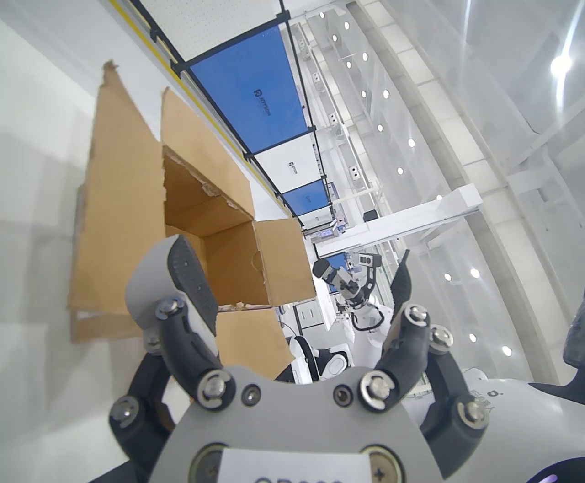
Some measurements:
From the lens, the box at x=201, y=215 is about forty-eight centimetres away.
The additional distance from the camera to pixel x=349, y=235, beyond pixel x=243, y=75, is four hundred seventeen centimetres.
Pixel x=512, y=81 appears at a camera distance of three hundred thirty-one centimetres.
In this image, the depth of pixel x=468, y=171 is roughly four hundred fifty-one centimetres.
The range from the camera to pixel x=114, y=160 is eighteen centimetres.
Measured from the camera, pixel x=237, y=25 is one hundred eighty centimetres away.
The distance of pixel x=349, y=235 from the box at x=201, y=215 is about six hundred seventeen centimetres.
